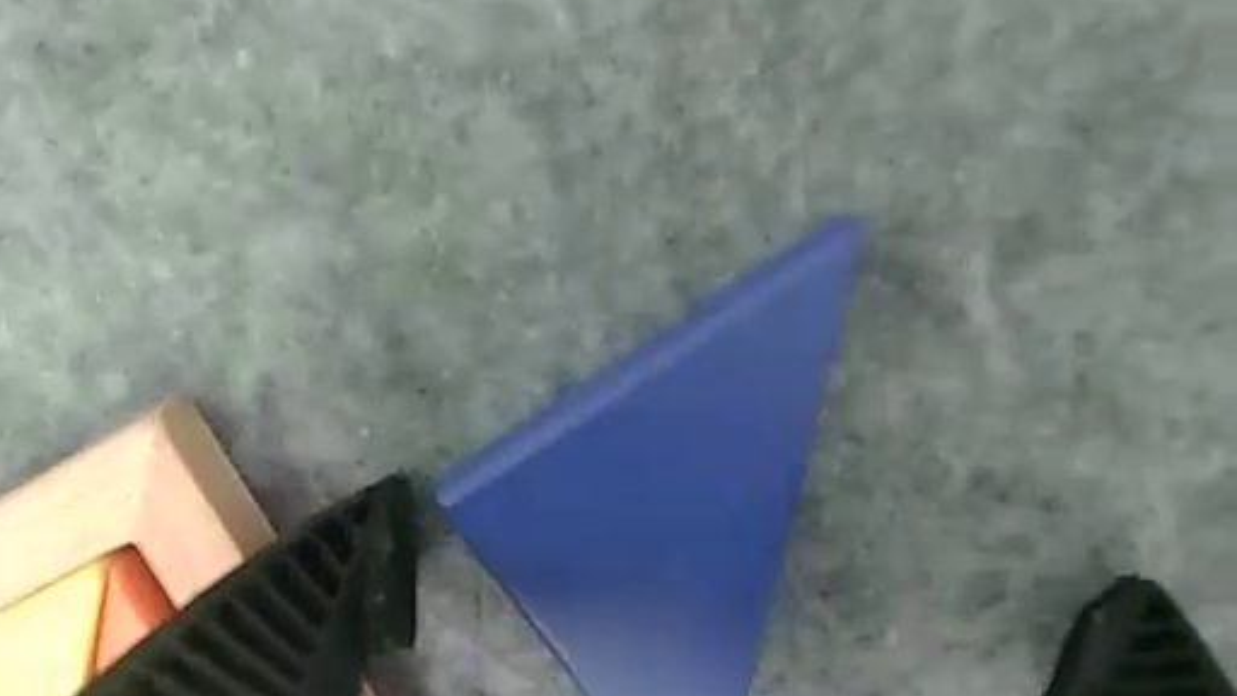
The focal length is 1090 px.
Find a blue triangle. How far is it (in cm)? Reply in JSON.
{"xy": [626, 511], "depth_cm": 11.7}
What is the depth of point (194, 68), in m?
0.119
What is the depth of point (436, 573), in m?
0.128
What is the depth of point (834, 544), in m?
0.120
